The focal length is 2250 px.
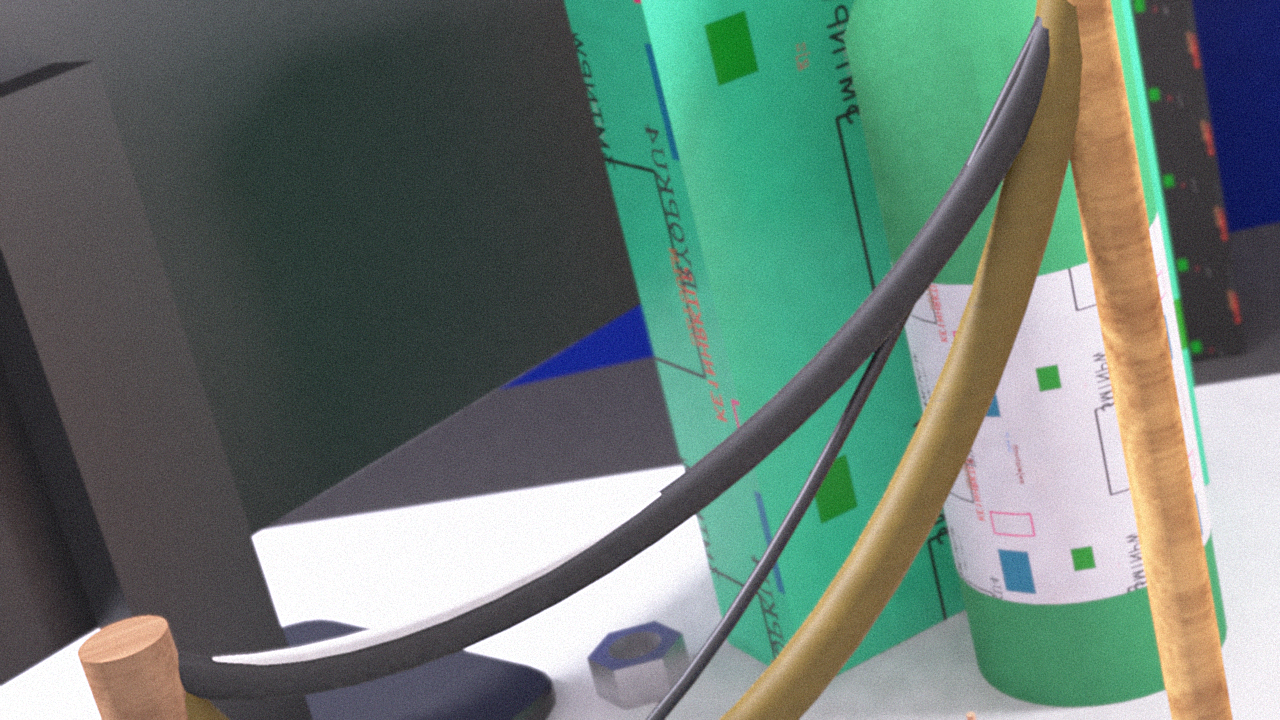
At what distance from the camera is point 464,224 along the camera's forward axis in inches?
35.43

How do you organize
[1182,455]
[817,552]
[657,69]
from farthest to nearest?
[817,552] → [657,69] → [1182,455]

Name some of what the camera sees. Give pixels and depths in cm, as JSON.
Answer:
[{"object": "nut", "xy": [638, 664], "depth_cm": 82.8}]

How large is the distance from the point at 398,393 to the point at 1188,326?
6.494 ft

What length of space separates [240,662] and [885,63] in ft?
1.095

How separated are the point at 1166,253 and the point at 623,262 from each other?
235 millimetres

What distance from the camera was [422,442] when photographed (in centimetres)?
310.8

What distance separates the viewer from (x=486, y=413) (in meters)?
3.154

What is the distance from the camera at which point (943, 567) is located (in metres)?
0.832

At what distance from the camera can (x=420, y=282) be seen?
885 mm

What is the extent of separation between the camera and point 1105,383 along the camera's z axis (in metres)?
0.718

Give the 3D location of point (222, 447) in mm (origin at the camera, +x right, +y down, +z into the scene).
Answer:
(-146, 31, 789)

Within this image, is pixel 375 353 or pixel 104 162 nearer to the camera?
pixel 104 162

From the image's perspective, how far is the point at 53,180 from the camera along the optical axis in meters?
0.733

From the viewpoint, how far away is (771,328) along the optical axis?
30.52 inches

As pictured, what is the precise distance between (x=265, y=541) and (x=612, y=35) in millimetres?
410

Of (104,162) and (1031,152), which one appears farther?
(104,162)

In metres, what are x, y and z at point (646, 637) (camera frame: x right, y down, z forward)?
(0.002, 0.105, 0.852)
